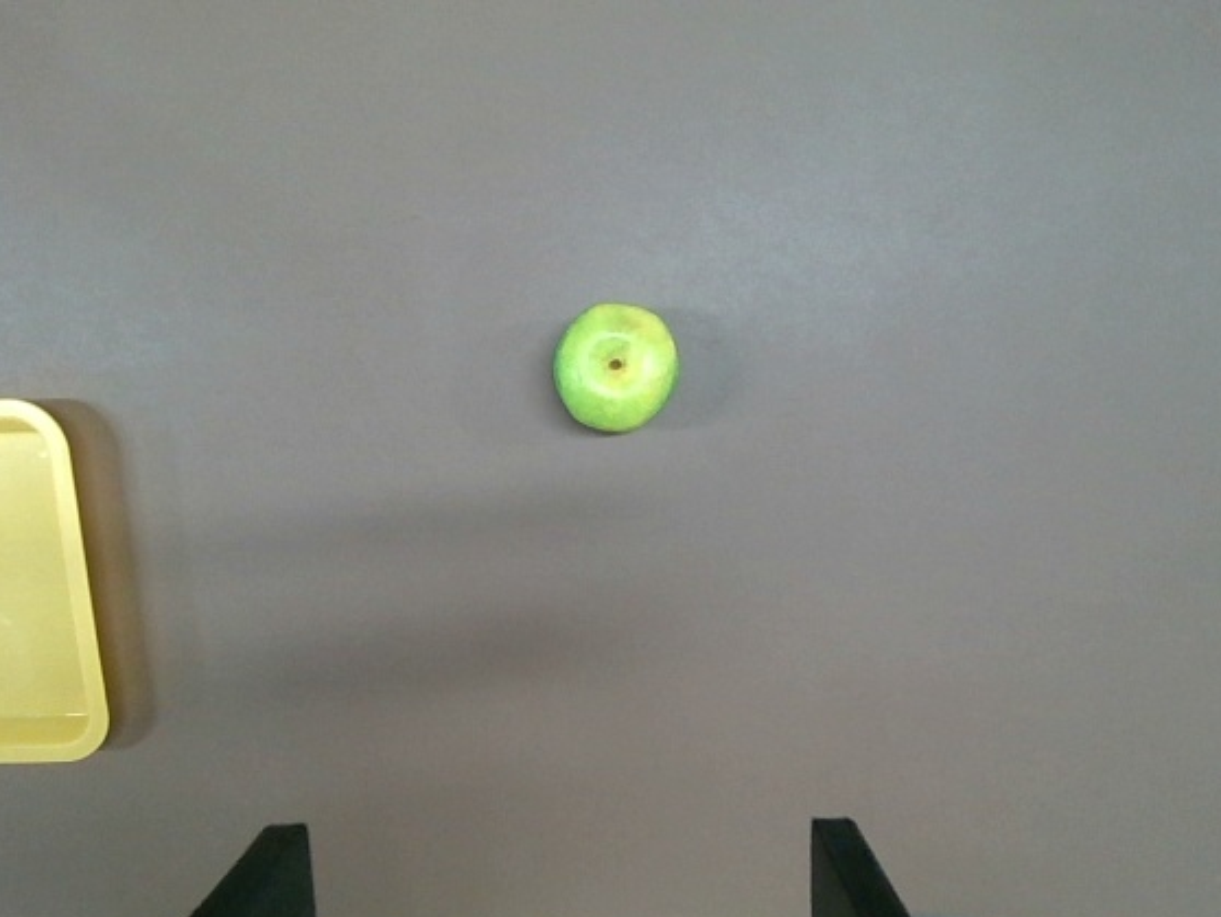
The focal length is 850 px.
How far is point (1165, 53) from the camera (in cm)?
53.7
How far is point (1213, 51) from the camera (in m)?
0.536
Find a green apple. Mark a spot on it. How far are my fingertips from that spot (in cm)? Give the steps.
Where the fingertips would meet: at (562, 837), depth: about 16.4 cm
Green apple: at (615, 360), depth: about 51.9 cm
Forward = object depth - fingertip depth = 51.9 - 16.4 = 35.5 cm
Right of the fingertips: about 0.9 cm
Down from the fingertips: about -16.3 cm
Distance = sqrt(forward^2 + right^2 + down^2) = sqrt(35.5^2 + 0.9^2 + (-16.3)^2) = 39.1 cm
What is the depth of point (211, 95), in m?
0.555
